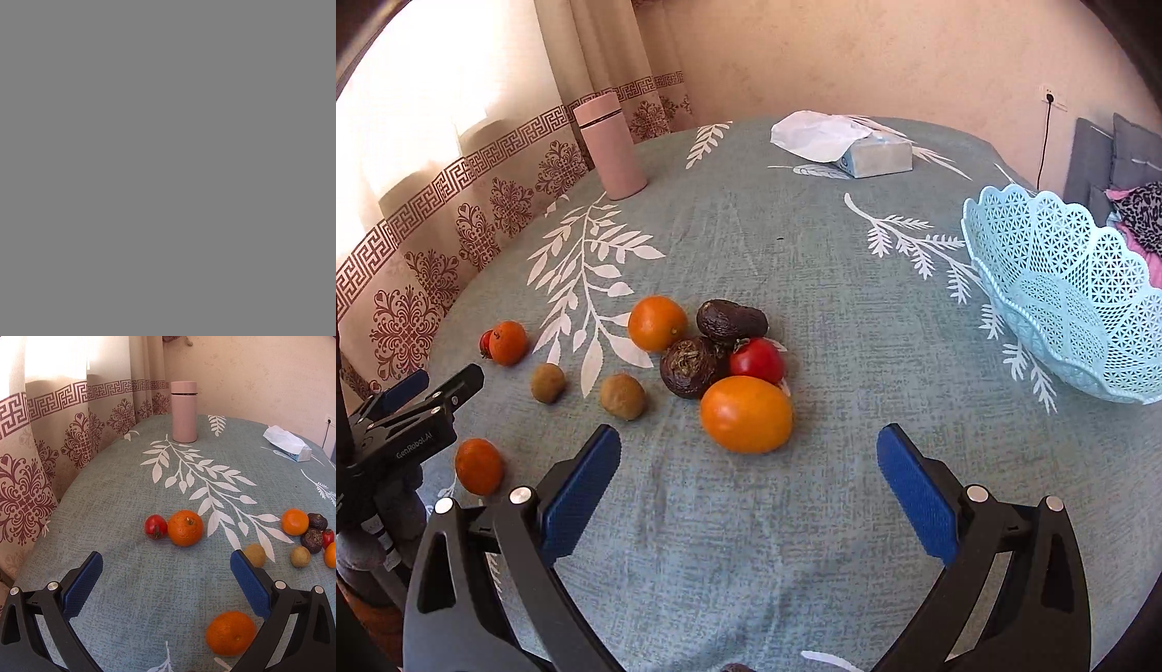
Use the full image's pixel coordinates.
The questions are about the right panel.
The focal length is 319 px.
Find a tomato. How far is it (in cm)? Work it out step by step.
Pixel: (756, 360)
Edges: (731, 352), (785, 365)
Span in the image = √((785 - 731)² + (365 - 352)²) = 56 px
True span ≈ 2.9 cm
Distance from the camera = focal length × true span / span in the image = 319 × 2.9 / 56 = 16.5 cm
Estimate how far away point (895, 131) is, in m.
0.399
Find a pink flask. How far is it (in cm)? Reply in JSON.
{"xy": [611, 151], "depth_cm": 35.4}
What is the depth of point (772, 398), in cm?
13.9
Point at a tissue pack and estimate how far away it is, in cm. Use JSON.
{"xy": [852, 142], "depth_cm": 28.1}
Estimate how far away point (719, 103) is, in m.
0.960
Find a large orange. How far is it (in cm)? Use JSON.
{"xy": [745, 414], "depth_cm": 13.6}
